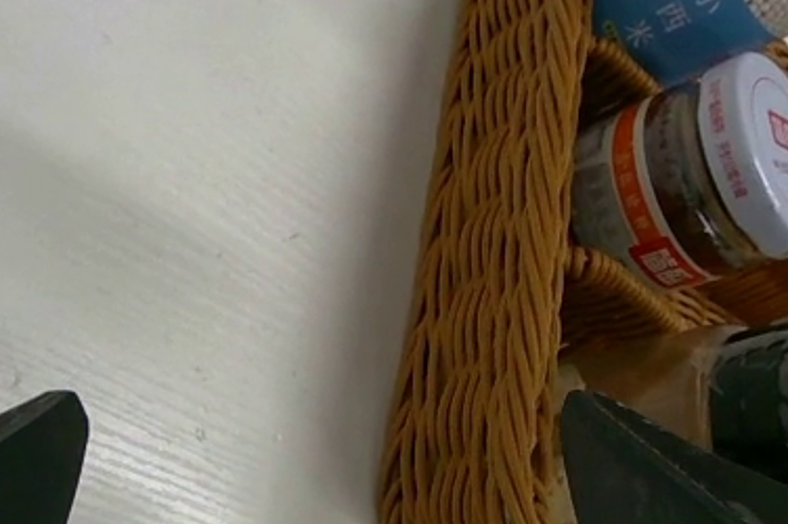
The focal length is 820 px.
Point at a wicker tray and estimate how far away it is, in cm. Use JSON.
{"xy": [512, 296], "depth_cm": 22.2}
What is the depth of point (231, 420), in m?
0.220
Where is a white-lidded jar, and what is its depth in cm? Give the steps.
Pixel: (703, 183)
Opposite edges: (670, 92), (724, 275)
Size in the image = sqrt((724 - 670)^2 + (275 - 92)^2) = 191 px
Real size ≈ 5.7 cm
Depth = focal length * real size / size in the image = 820 * 5.7 / 191 = 24.5 cm
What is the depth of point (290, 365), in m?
0.236
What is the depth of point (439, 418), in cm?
23.4
